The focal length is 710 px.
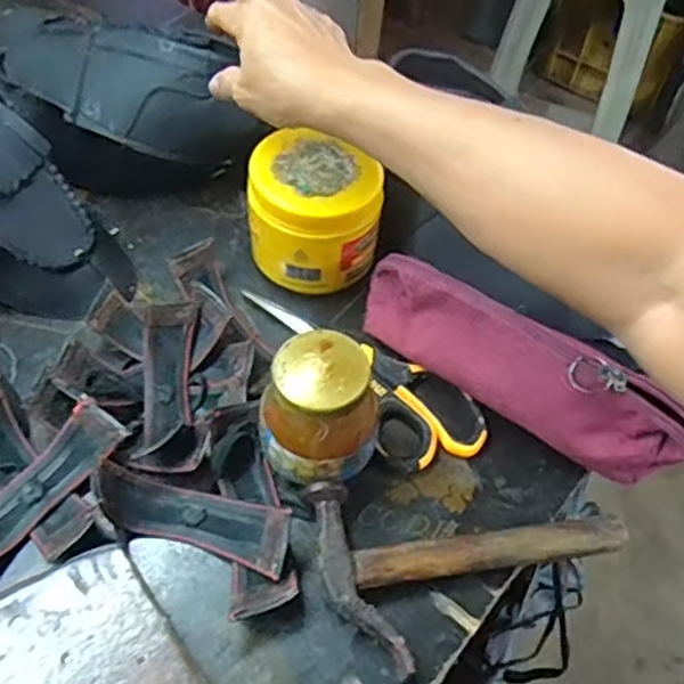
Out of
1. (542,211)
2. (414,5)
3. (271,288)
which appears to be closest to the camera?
(542,211)

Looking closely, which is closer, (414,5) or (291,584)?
(291,584)

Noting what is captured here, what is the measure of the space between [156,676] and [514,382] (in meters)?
0.266

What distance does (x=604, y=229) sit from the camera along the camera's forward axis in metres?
0.328

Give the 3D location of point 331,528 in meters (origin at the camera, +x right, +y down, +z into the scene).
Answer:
(-0.006, 0.107, 0.407)

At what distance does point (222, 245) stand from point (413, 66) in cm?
21.1

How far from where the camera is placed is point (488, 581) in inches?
16.36

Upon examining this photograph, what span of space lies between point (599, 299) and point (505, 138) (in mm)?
94

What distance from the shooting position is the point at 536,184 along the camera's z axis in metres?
0.349

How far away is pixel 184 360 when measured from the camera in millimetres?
478

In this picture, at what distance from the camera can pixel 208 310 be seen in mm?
484

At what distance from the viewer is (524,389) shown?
448 millimetres

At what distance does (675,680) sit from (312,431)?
985mm

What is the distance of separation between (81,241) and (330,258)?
178 mm

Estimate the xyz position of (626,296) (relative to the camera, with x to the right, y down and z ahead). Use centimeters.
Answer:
(13.1, -2.1, 32.7)

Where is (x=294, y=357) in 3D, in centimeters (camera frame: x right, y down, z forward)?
(-2.6, 0.9, 39.3)

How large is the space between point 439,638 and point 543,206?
24.1cm

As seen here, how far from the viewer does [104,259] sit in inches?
20.69

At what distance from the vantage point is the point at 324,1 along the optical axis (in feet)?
5.361

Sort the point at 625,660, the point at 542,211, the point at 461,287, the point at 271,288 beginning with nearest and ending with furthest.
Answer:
the point at 542,211 → the point at 461,287 → the point at 271,288 → the point at 625,660

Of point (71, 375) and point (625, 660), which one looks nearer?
point (71, 375)

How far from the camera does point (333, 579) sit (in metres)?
0.389

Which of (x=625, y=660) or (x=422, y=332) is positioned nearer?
(x=422, y=332)
